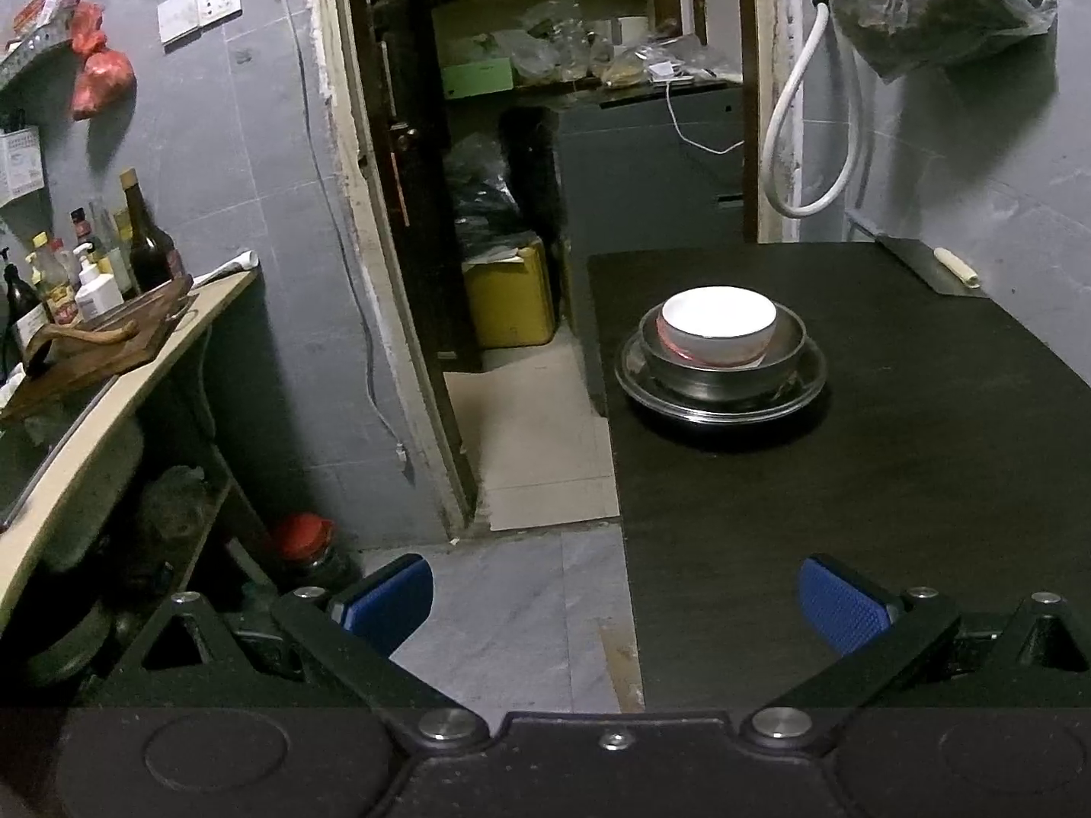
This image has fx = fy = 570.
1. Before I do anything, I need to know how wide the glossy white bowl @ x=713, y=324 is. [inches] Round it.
3 in
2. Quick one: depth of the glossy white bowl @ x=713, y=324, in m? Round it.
0.39 m
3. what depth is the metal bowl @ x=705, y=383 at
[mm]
385 mm
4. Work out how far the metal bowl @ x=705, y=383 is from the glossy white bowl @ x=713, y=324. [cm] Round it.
4 cm
